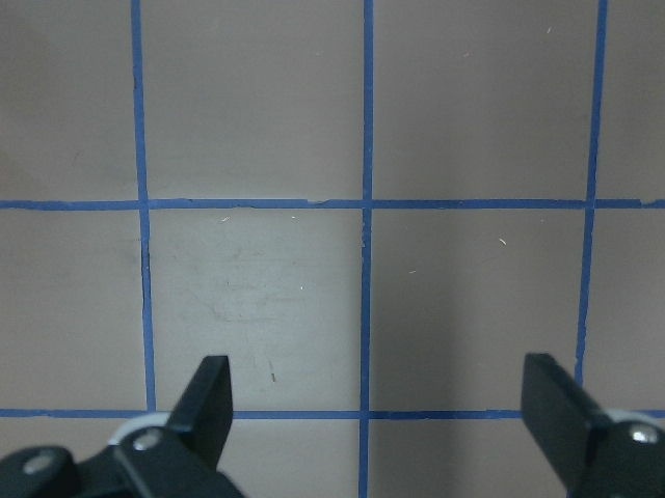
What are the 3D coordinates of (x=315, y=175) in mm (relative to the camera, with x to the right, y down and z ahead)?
(-27, -75, 511)

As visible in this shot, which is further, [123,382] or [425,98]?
[123,382]

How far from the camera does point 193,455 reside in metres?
0.10

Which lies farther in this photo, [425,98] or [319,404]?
[319,404]

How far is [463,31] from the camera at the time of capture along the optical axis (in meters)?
0.49

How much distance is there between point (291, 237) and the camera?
0.52 meters

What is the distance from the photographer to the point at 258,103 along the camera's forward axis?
1.646ft

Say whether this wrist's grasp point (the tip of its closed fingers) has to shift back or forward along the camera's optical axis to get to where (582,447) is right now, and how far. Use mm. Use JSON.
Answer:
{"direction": "back", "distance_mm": 51}

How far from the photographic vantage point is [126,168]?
1.668 feet

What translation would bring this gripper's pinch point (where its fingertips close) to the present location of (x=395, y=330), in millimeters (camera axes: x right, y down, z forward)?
(48, 52, 372)

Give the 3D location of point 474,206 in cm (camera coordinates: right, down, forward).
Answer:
(14.1, -4.3, 51.6)

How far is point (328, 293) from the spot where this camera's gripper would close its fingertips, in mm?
368

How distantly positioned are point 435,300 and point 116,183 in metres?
0.36

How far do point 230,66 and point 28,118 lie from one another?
21.7 centimetres

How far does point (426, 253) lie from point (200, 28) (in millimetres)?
329

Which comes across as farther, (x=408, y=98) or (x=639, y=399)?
(x=639, y=399)

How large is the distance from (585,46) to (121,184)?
502mm

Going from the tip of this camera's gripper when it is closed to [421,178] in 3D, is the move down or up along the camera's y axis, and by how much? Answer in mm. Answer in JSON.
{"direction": "up", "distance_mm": 111}

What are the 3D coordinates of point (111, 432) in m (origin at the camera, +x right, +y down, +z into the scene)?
(-0.257, 0.208, 0.544)

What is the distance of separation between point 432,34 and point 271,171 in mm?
216

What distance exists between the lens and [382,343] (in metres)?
0.53

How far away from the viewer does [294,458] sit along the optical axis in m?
0.55

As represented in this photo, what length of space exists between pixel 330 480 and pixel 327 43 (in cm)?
47.8

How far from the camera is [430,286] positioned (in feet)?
1.73

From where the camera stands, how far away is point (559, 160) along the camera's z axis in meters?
0.51
